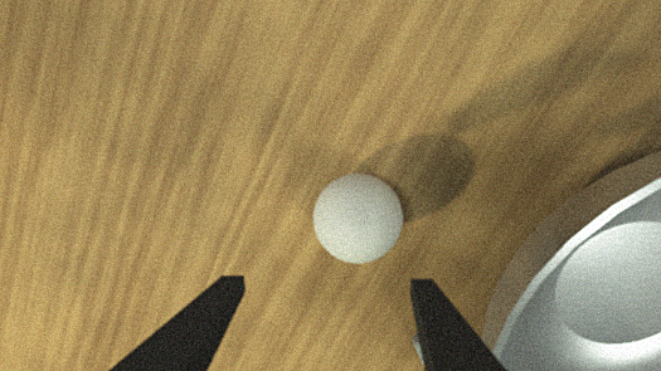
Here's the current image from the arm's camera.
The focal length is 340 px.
Give the depth of the point at column 190, row 110 relative to the camera. Use metres. A rough figure will do.
0.16

What's the range from the camera to the point at column 10, row 292 in metres? A rough figure will do.
0.21

If I'm looking through this camera, how far away is the ball at pixel column 358, row 218 in metres? A rough figure will do.
0.13

I'm wondering how far the point at column 401, row 342 is from the ball at pixel column 358, row 218. Use metres. A rough figure will do.
0.11

Under 0.3 metres from the camera, the bowl at pixel column 641, row 287? Answer yes or no.
yes

What's the length of the vector from the bowl at pixel column 641, row 287 to the point at column 492, row 331 in metres? A rough figure will do.
0.11

depth of the point at column 471, row 310
Use metres. A rough figure will do.
0.18

Which would the camera see as farther away: the point at column 49, row 198 or the point at column 388, row 210?
point at column 49, row 198

